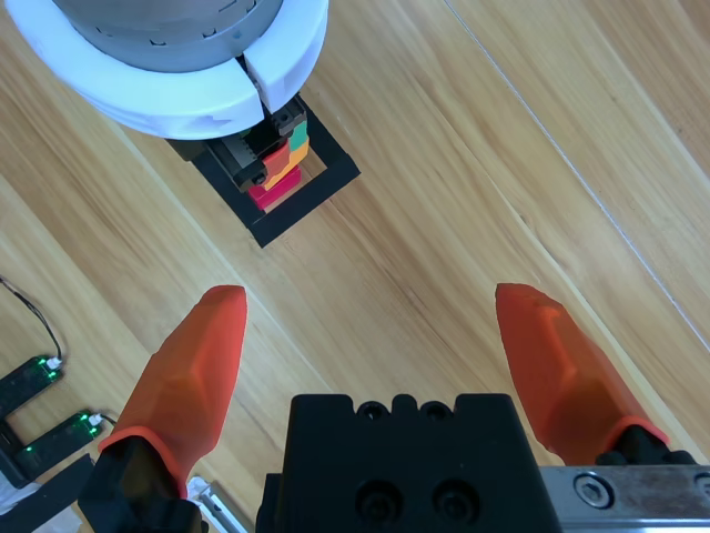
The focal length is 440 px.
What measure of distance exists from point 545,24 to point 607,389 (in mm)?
395

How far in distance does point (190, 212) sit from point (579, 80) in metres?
0.36

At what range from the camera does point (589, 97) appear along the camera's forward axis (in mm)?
386

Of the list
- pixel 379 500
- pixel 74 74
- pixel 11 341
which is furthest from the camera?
pixel 11 341

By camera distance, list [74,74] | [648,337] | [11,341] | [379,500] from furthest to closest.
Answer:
[648,337] → [11,341] → [74,74] → [379,500]

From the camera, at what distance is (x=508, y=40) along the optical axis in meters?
0.38

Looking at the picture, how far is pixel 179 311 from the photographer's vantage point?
13.38 inches

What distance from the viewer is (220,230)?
13.61 inches

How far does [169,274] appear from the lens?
340mm

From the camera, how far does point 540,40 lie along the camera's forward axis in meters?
0.38

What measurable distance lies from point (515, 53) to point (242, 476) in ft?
1.39

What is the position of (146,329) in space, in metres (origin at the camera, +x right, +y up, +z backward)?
(-0.162, -0.042, -0.337)

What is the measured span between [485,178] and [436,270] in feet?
0.30

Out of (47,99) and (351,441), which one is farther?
(47,99)

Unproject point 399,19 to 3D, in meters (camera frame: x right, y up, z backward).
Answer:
(0.039, 0.219, -0.369)

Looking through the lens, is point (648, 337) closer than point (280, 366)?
No

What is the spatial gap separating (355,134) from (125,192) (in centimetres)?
18.9

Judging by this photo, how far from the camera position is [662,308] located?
1.273ft

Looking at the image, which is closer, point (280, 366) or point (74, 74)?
point (74, 74)

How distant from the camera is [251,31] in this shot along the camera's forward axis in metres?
0.12

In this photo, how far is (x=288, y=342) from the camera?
349 mm

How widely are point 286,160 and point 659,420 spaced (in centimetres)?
39.5

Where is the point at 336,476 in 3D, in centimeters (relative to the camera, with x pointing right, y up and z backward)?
(-0.3, -3.2, -6.9)
